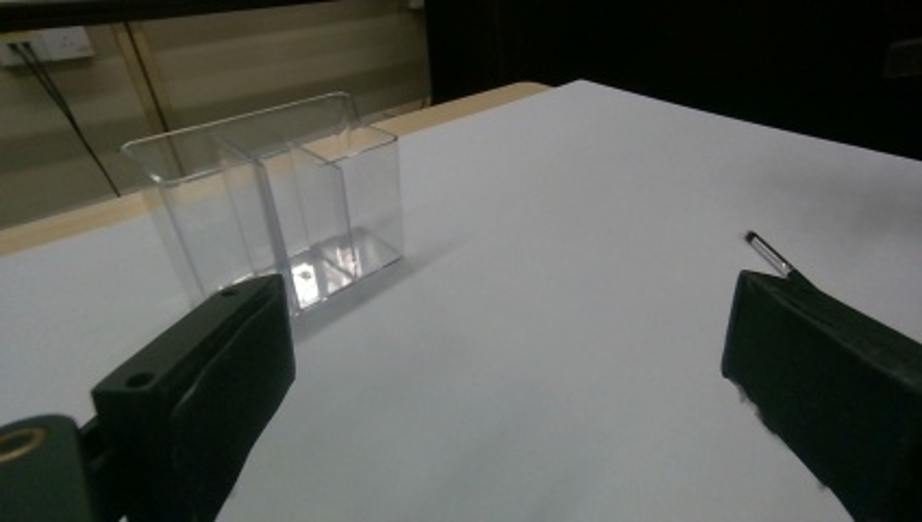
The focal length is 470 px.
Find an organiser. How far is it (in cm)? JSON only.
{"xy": [277, 179], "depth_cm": 22.8}
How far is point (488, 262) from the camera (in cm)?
32.2
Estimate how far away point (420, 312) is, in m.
0.280
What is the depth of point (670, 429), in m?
0.217
